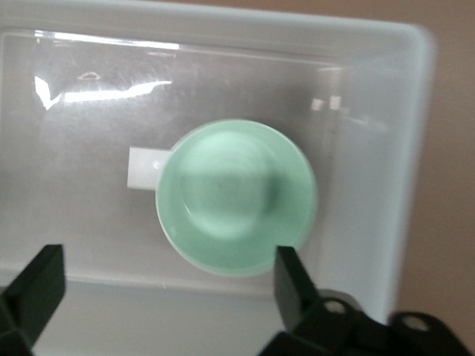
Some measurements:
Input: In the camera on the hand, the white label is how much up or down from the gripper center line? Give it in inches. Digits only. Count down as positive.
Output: -0.5
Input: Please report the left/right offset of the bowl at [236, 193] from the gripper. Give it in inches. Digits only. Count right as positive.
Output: +1.9
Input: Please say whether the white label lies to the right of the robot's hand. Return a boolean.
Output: False
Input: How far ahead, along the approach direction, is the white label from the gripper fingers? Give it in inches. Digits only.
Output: 6.4
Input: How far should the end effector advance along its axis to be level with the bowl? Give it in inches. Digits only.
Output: 6.5
